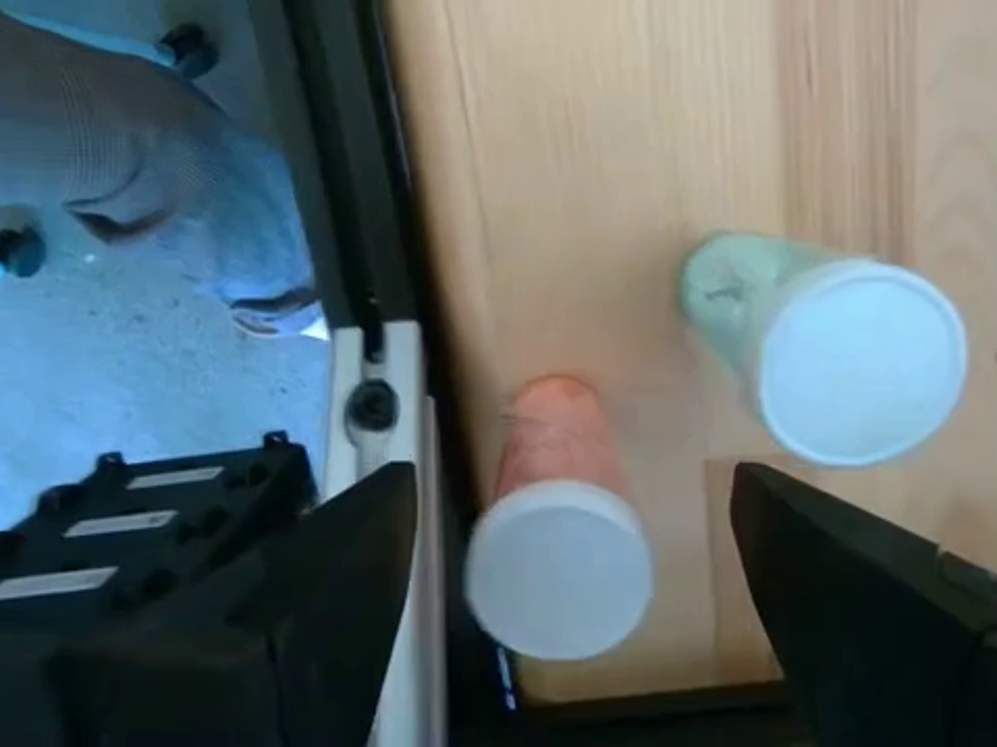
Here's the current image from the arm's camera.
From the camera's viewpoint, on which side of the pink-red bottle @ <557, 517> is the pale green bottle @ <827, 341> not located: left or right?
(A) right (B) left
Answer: (B)
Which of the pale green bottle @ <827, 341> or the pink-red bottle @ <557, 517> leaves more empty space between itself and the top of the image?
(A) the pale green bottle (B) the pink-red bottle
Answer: (B)
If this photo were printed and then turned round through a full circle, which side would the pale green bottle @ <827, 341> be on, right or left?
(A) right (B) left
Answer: (A)
